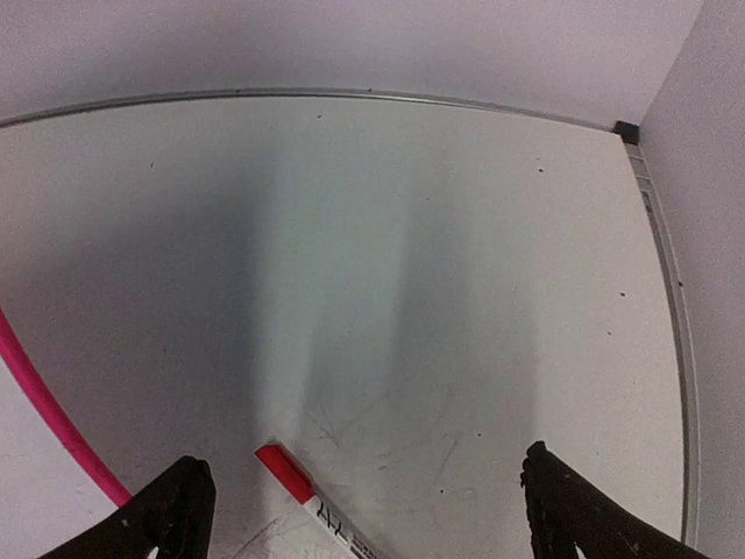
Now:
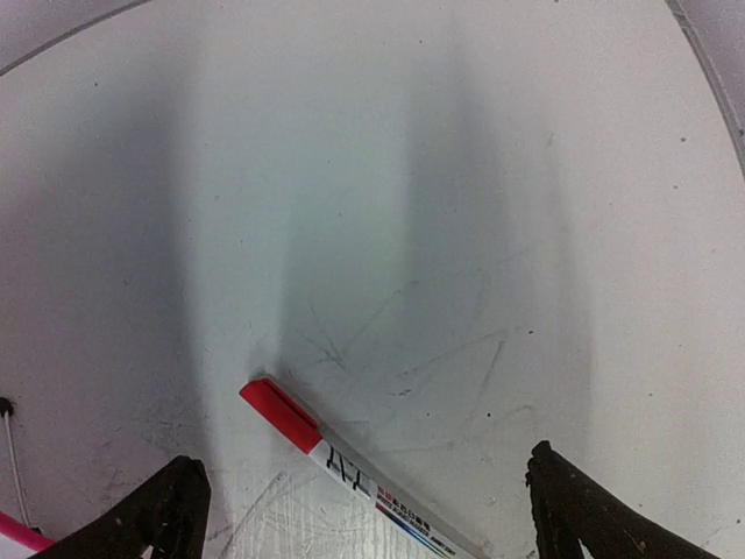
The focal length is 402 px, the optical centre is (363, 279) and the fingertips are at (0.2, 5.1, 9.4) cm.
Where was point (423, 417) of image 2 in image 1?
[392, 488]
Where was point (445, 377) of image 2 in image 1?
[412, 461]
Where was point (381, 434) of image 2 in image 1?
[359, 497]
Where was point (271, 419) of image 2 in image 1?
[277, 475]
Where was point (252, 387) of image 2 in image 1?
[265, 449]
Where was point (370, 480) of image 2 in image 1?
[347, 530]
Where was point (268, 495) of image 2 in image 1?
[263, 535]
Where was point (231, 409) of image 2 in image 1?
[244, 464]
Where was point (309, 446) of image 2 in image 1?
[304, 499]
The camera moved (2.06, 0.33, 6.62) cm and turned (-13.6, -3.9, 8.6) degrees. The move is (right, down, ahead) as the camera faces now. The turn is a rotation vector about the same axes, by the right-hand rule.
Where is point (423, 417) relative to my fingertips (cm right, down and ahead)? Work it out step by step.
In image 1: (392, 488)
Lens distortion: too large to triangulate
Estimated depth ≈ 17.0 cm
Right of the camera ≈ 2.6 cm
Down from the camera ≈ 6.1 cm
From the fingertips = (right, down, depth) - fingertips = (2.6, 6.1, 17.0) - (0.2, 5.1, 9.4) = (2.4, 1.0, 7.6) cm
Between the fingers? no
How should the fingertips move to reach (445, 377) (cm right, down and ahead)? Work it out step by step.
In image 1: (412, 461)
Lens distortion: too large to triangulate
Estimated depth ≈ 17.2 cm
Right of the camera ≈ 3.6 cm
Down from the camera ≈ 4.4 cm
From the fingertips = (right, down, depth) - fingertips = (3.6, 4.4, 17.2) - (0.2, 5.1, 9.4) = (3.4, -0.7, 7.8) cm
Between the fingers? no
